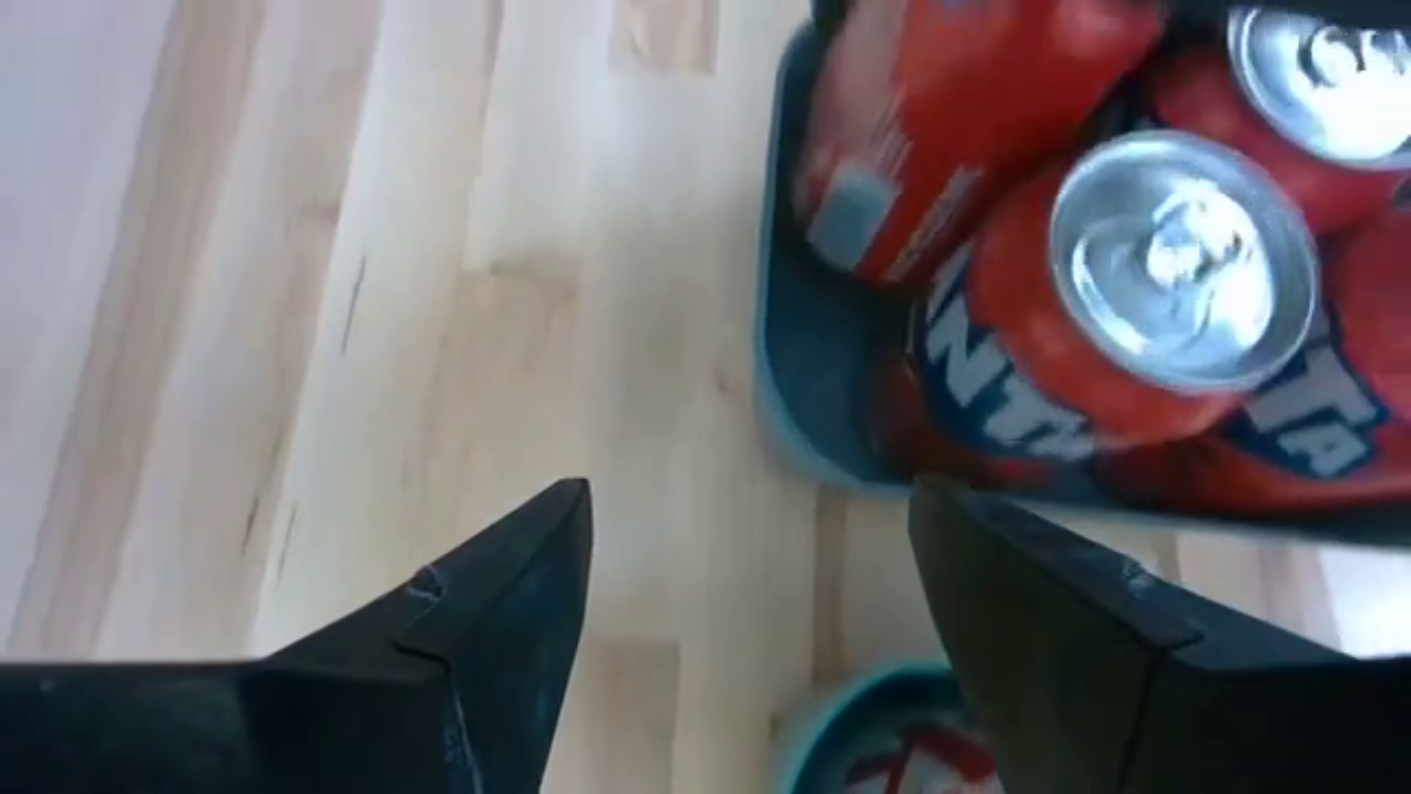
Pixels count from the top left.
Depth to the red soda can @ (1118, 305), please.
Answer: about 0.135 meters
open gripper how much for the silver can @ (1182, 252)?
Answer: about 0.053 meters
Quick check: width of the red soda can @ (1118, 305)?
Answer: about 0.058 meters
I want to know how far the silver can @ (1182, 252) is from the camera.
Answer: about 0.138 meters
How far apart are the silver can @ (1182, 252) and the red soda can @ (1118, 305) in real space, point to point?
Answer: about 0.019 meters
